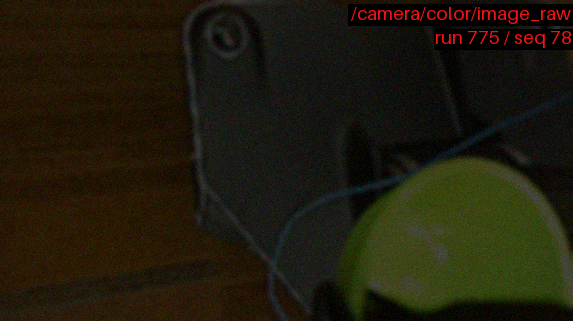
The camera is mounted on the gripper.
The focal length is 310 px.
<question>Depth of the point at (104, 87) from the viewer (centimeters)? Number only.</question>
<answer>64.9</answer>
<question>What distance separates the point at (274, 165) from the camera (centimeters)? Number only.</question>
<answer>41.4</answer>
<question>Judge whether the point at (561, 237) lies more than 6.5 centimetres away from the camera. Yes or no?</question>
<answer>yes</answer>
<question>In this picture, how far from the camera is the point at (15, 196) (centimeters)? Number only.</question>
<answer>62.1</answer>
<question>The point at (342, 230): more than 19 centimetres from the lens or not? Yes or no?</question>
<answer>yes</answer>
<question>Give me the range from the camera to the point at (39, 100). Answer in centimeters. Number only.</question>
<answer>62.6</answer>
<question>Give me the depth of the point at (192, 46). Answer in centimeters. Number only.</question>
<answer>41.0</answer>
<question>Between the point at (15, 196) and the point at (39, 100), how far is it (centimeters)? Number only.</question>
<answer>19.8</answer>
